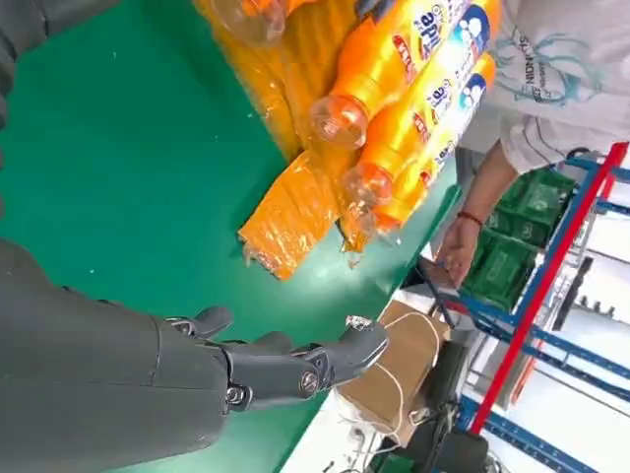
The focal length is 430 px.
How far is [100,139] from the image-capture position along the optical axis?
28.2cm

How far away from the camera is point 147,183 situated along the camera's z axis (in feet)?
1.061

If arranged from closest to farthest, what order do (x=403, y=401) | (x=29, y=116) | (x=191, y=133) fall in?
(x=29, y=116) → (x=191, y=133) → (x=403, y=401)

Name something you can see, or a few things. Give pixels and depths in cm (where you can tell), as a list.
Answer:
- green counter [128, 188]: 31.2 cm
- person [581, 69]
- yellow sheet [295, 211]

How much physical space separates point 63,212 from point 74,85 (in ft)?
0.275

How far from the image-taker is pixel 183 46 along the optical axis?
30.8cm

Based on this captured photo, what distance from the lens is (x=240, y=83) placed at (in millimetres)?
361

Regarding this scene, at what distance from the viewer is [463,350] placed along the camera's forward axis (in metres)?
0.755

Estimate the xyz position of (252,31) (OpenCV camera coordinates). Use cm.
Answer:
(-4.8, -15.8, 32.5)

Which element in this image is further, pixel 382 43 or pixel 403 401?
pixel 403 401

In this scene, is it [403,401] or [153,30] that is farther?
[403,401]

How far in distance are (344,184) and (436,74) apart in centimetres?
16.1

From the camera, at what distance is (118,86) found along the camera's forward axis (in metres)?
0.280

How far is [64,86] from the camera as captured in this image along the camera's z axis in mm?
254

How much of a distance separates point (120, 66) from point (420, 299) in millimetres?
761

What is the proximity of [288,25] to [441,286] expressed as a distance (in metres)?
0.615

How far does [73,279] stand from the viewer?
0.989 ft

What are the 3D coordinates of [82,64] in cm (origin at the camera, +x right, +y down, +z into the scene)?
(-14.6, -10.7, 25.7)
